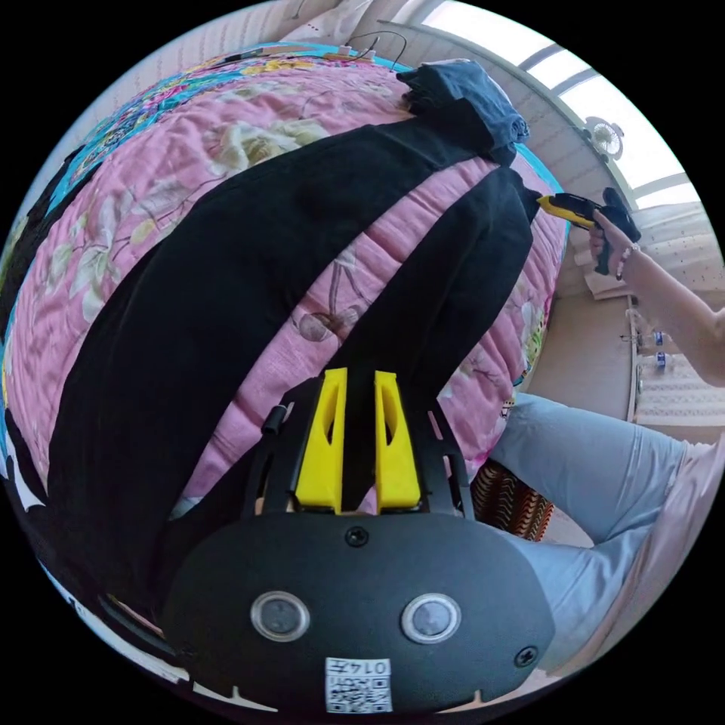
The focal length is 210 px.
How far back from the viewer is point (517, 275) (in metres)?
0.28

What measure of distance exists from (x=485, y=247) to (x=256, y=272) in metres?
0.30

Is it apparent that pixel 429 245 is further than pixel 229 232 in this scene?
Yes

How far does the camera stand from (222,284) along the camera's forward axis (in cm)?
16.0

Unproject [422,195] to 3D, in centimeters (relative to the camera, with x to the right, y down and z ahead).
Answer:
(7.8, -24.3, 23.1)

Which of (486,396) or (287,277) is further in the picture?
(486,396)

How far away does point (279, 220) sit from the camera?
183mm

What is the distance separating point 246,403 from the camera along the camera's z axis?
170 millimetres

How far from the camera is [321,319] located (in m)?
0.20

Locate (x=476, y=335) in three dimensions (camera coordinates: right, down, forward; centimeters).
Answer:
(13.5, -4.1, 24.1)

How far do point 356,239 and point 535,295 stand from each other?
1.126ft

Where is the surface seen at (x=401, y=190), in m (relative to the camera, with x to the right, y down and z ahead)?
(0.046, -0.238, 0.221)

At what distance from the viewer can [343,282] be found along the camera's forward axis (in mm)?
203

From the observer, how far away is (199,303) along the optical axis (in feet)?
0.49

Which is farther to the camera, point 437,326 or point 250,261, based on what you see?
point 437,326

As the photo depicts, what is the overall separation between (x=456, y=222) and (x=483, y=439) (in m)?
0.31

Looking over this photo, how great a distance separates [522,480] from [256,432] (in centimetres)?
51.1

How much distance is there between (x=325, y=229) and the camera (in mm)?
198

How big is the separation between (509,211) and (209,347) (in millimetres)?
508

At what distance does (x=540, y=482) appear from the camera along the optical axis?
0.30m

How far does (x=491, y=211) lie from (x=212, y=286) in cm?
41.2
